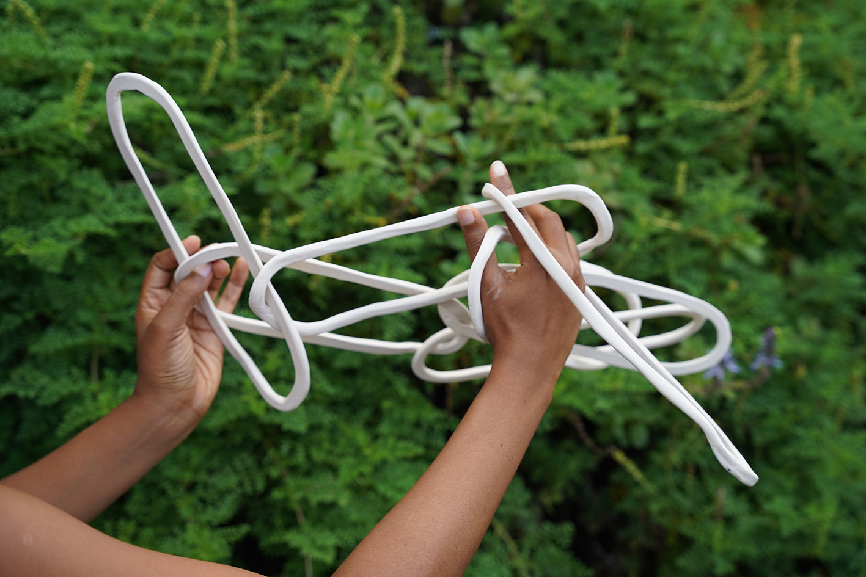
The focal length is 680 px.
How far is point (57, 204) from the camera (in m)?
0.686
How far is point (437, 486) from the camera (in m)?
0.430
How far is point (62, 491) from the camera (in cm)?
53.1
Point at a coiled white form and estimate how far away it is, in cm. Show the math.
Pixel: (428, 296)
Endpoints: (147, 203), (719, 358)
Span in pixels = sqrt((719 - 147)^2 + (358 - 203)^2) = 593 px
Real span ≈ 45.0 cm
Distance from the camera = focal length * real span / span in pixels = 680 * 45.0 / 593 = 51.6 cm
